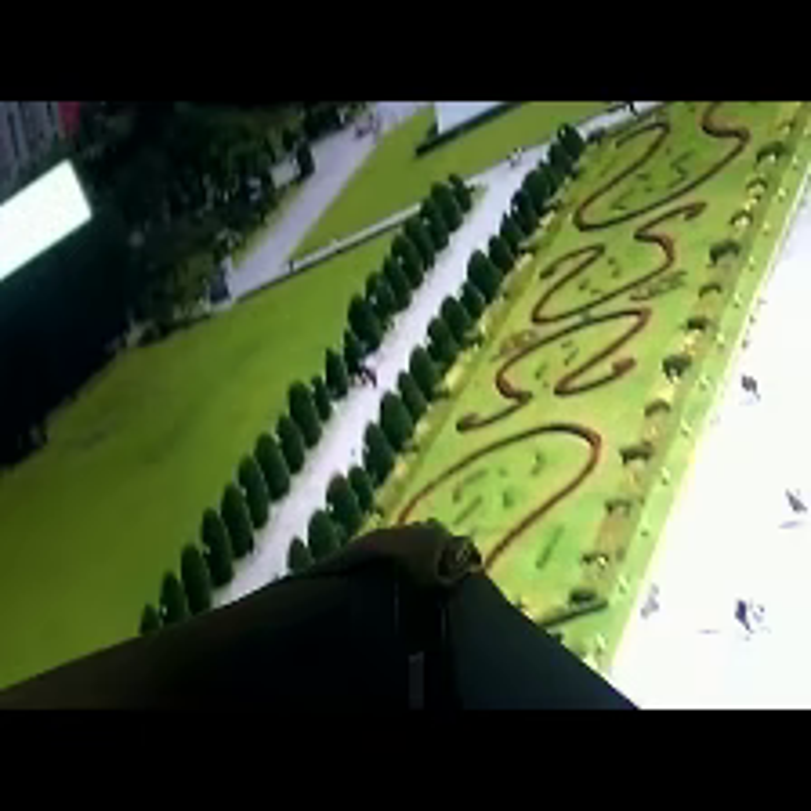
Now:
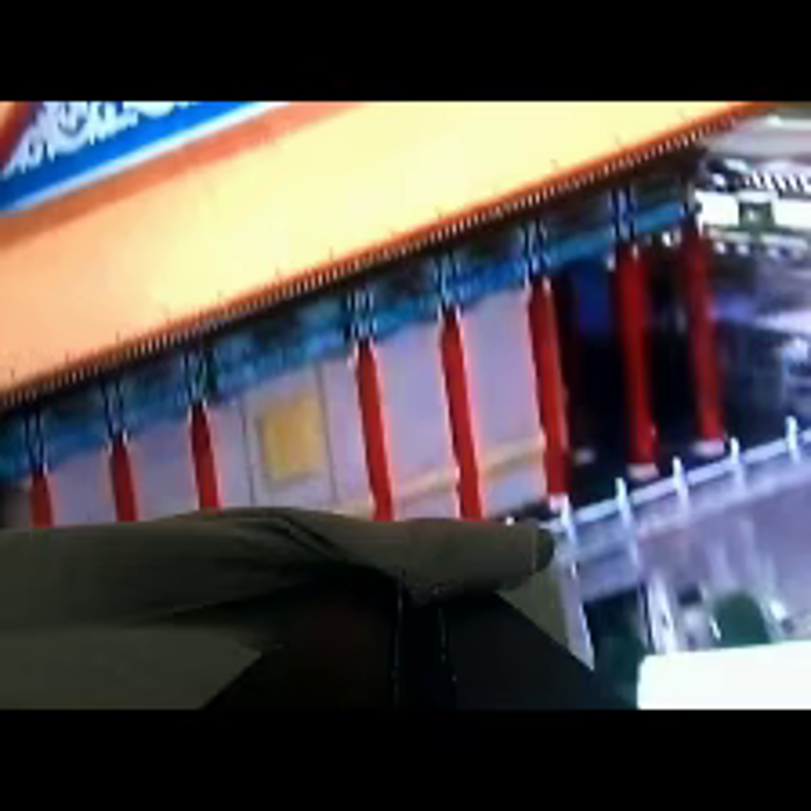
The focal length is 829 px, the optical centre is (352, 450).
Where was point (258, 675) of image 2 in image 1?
on the gripper
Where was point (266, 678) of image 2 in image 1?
on the gripper
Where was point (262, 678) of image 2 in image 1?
on the gripper
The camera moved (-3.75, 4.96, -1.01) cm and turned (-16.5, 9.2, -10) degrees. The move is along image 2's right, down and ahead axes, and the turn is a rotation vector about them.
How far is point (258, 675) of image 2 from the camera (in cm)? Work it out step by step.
Match in image 1: it moves with the camera, so can't triangulate
Estimated depth ≈ 10.8 cm
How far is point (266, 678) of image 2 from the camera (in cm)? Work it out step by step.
Match in image 1: it moves with the camera, so can't triangulate
Estimated depth ≈ 10.7 cm
